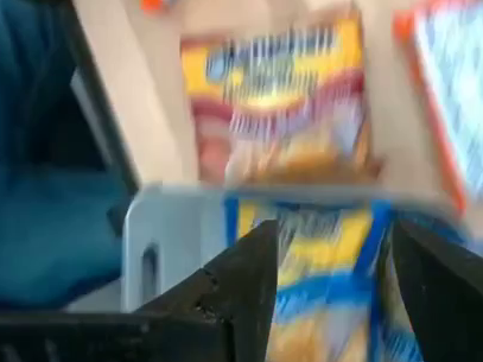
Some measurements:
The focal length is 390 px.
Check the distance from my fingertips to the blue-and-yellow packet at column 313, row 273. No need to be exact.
about 4 in
